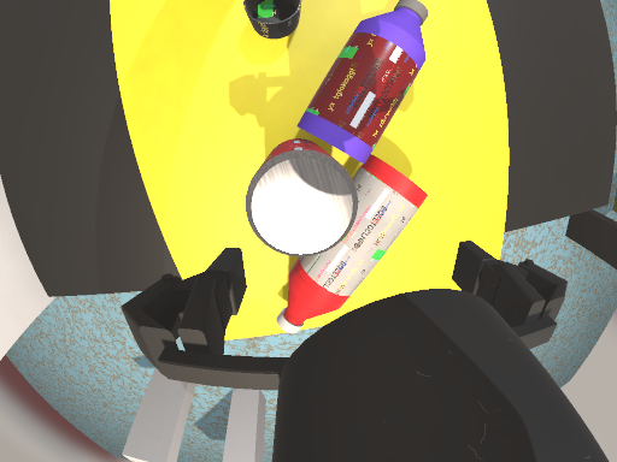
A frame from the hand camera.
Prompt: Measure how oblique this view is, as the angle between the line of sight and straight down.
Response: About 24°

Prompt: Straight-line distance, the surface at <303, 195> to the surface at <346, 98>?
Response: About 9.0 centimetres

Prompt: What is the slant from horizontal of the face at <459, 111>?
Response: About 0°

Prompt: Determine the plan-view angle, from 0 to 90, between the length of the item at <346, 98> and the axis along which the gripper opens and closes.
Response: About 60°

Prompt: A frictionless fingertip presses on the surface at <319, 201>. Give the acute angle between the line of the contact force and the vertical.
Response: About 0°

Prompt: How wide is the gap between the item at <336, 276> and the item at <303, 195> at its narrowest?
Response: About 1.0 centimetres

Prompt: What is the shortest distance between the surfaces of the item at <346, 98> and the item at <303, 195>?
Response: About 0.6 centimetres

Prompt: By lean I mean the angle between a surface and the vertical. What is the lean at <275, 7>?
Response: About 90°

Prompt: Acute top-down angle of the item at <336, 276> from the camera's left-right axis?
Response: About 58°

